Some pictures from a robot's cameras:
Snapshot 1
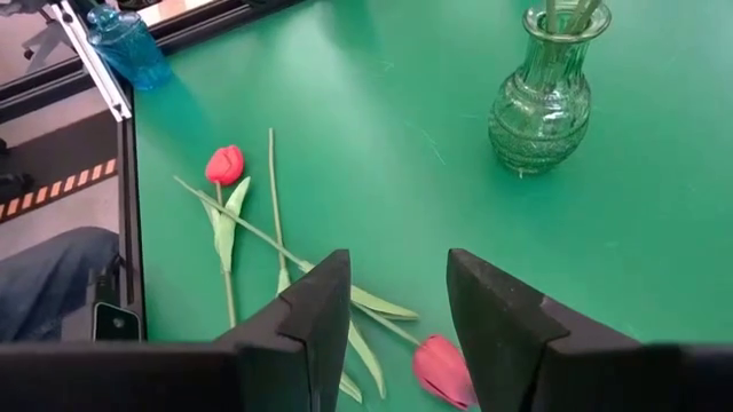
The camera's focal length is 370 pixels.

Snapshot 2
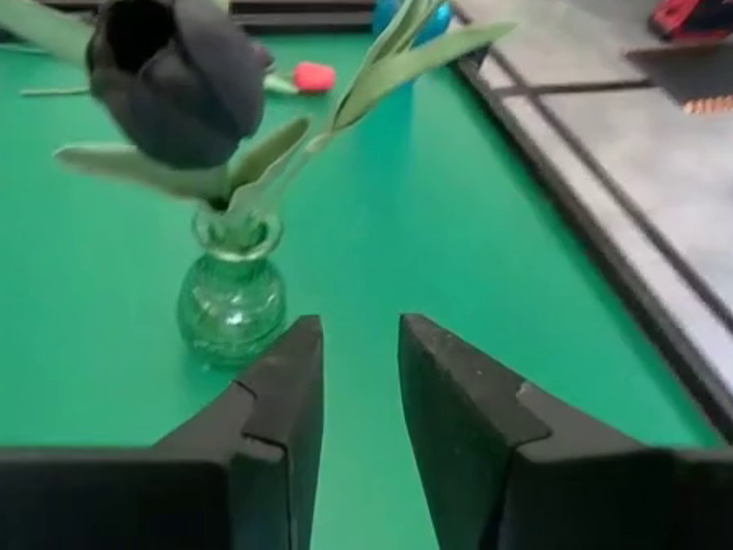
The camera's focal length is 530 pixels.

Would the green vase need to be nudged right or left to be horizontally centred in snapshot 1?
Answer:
left
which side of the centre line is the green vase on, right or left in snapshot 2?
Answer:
left
